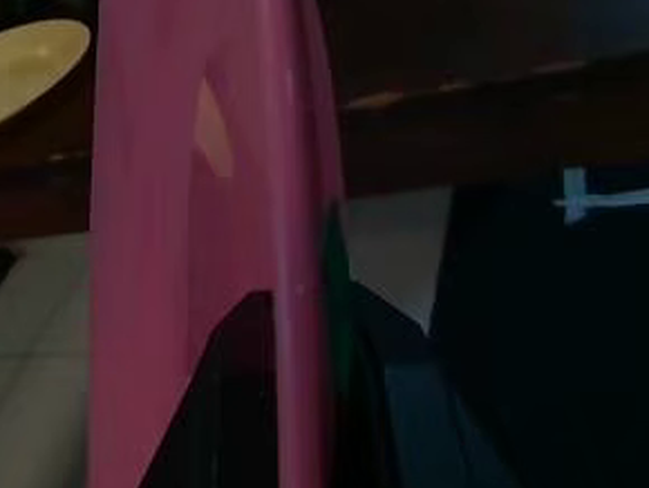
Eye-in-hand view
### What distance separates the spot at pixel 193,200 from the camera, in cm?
16.1 cm

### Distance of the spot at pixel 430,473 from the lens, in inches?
2.9 in

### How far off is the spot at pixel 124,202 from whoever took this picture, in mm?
195 mm

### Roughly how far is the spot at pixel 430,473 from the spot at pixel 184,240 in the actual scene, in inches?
3.9 in

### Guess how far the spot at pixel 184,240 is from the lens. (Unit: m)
0.167 m

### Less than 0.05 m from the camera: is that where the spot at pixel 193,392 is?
No

